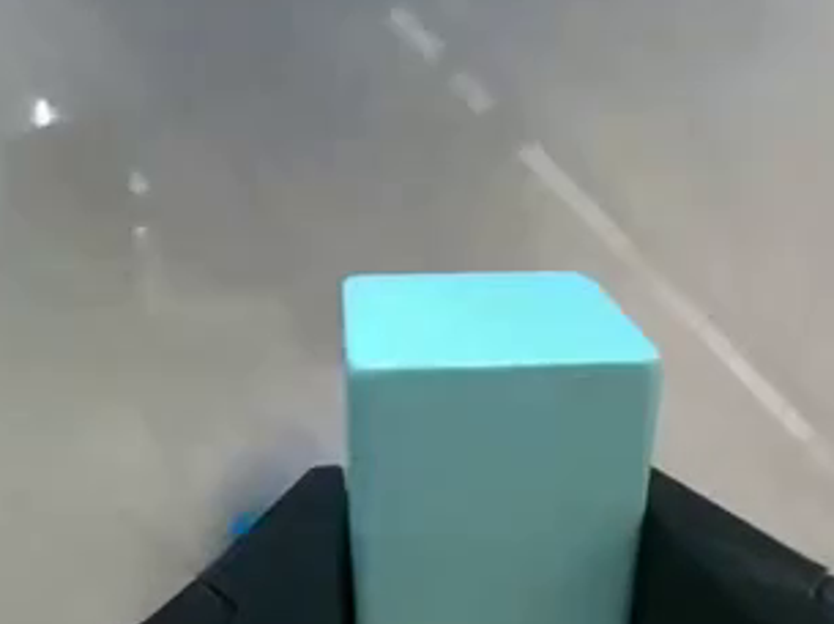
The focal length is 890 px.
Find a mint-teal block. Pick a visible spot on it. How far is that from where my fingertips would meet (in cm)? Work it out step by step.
Where the fingertips would meet: pixel (505, 514), depth: about 10.9 cm
Mint-teal block: pixel (499, 535), depth: about 8.8 cm
Forward = object depth - fingertip depth = 8.8 - 10.9 = -2.1 cm
Right of the fingertips: about -0.3 cm
Down from the fingertips: about -0.1 cm
Total distance = sqrt(forward^2 + right^2 + down^2) = sqrt((-2.1)^2 + (-0.3)^2 + (-0.1)^2) = 2.1 cm
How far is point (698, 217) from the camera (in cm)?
19.8
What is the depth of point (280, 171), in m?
0.179
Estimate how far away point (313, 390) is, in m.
0.194
